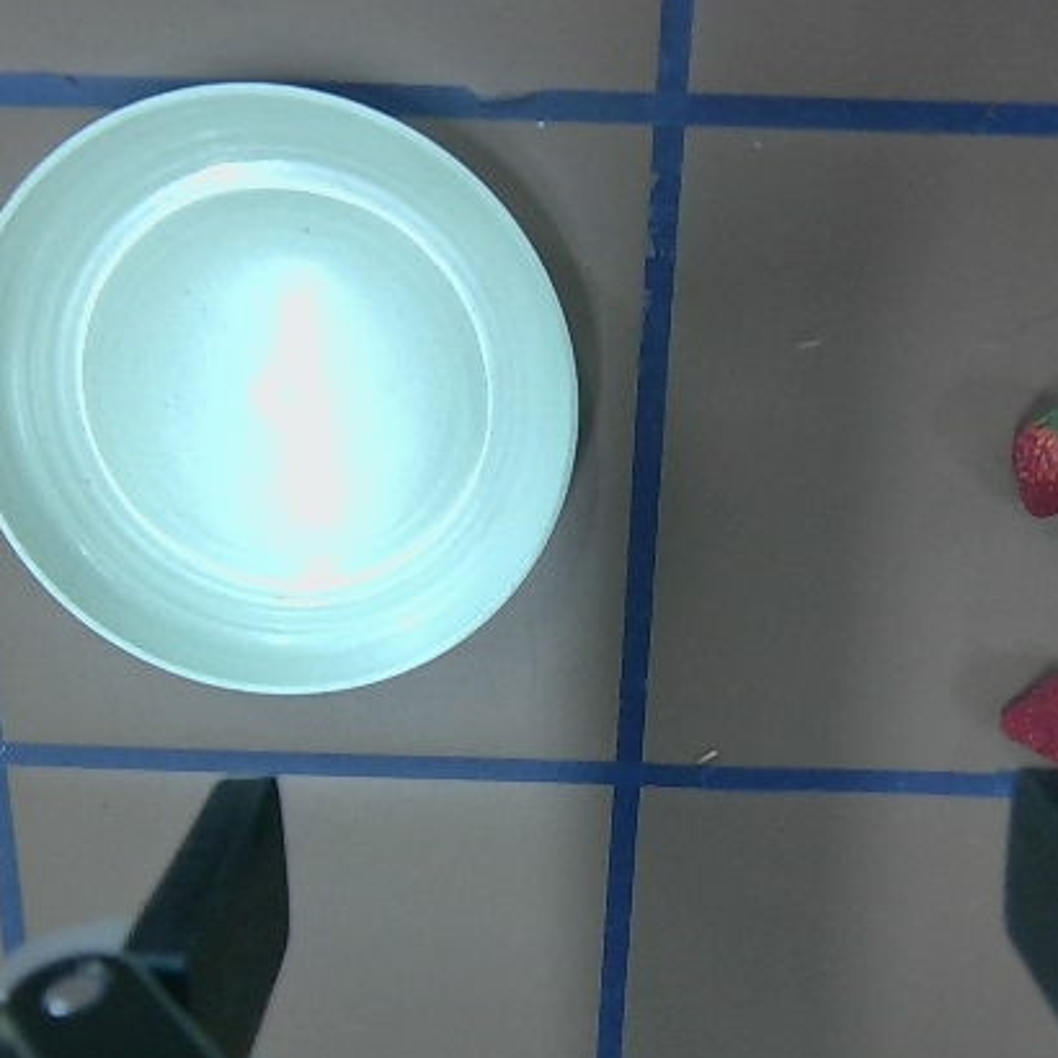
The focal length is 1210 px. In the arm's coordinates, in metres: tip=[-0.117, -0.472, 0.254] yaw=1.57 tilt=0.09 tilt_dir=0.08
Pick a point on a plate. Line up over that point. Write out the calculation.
Plate: at (269, 372)
Where the gripper would land: (602, 400)
Gap right in the image ≈ -0.110 m
Gap up in the image ≈ 0.012 m
Image right, in the arm's axes = (cos(yaw), sin(yaw)) = (cos(1.57), sin(1.57)) = (0.001, 1.000)
Image up, in the arm's axes = (-sin(yaw), cos(yaw)) = (-1.000, 0.001)
Move = gap right × image right + gap up × image up = -0.110 × (0.001, 1.000) + 0.012 × (-1.000, 0.001) = (-0.012, -0.110) m
Goal = tip + move = (-0.117, -0.472) + (-0.012, -0.110) = (-0.129, -0.582) m
Distance to move = √((-0.012)² + (-0.110)²) = 0.111 m
Lined up before moving (within 0.02 m)? 0.111 ≥ 0.02, so no
